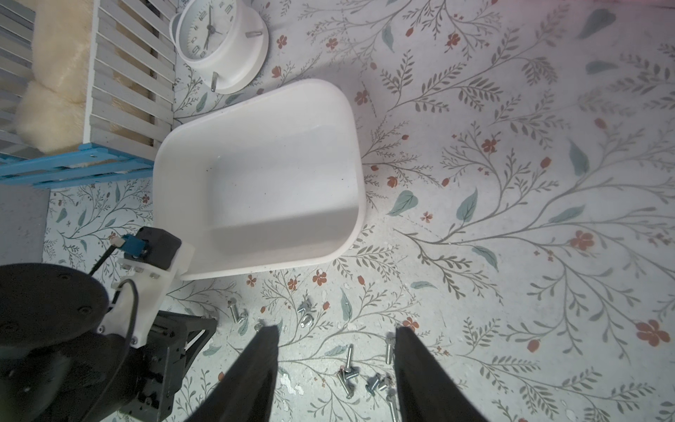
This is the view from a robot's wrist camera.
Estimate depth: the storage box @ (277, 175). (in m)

0.300 metres

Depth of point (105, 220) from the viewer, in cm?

40.2 centimetres

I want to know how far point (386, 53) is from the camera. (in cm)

27.3 centimetres

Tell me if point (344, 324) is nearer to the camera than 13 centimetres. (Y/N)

N

